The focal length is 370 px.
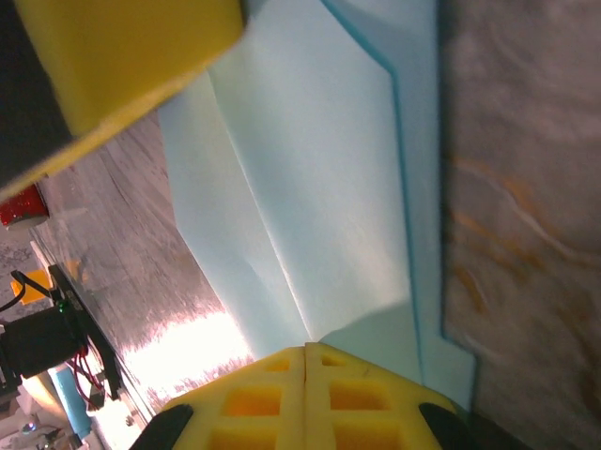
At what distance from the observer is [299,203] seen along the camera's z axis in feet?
0.267

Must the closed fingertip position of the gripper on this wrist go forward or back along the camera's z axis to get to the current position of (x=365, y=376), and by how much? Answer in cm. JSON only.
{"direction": "back", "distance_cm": 2.0}

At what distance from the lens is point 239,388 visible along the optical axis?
71 millimetres

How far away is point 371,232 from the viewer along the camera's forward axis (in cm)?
6.9

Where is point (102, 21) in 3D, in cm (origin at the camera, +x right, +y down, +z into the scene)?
(-3.0, -3.1, 5.5)

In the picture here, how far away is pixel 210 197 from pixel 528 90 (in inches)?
3.44

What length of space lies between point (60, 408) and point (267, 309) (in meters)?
0.873

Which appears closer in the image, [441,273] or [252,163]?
[441,273]

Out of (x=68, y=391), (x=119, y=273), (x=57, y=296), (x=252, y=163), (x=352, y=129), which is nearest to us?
(x=352, y=129)

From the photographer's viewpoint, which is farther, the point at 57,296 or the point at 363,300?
the point at 57,296

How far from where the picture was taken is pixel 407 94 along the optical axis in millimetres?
56

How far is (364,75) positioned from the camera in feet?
0.198

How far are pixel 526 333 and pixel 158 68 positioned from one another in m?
0.073

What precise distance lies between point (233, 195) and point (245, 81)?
3.2cm

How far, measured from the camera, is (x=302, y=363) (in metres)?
0.080

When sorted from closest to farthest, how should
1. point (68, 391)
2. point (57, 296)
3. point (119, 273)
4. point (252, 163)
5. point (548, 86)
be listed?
point (548, 86) → point (252, 163) → point (119, 273) → point (57, 296) → point (68, 391)

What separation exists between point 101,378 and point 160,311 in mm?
234

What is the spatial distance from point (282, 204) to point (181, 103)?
1.94 inches

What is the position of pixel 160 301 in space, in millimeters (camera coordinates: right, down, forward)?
(-70, 38, 181)

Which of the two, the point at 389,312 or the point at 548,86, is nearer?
the point at 548,86

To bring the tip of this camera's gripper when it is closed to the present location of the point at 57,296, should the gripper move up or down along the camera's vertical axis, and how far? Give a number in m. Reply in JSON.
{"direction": "down", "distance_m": 0.052}

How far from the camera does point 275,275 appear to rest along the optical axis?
97mm

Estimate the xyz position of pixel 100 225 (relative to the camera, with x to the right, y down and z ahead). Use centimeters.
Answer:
(-12.4, 0.0, 22.6)

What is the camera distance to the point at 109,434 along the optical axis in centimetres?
52.8

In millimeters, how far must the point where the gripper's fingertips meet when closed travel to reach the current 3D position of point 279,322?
15

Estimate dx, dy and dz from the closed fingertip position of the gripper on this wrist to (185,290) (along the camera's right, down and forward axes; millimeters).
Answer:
(-49, -9, 57)

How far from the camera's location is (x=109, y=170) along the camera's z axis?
17.9 cm
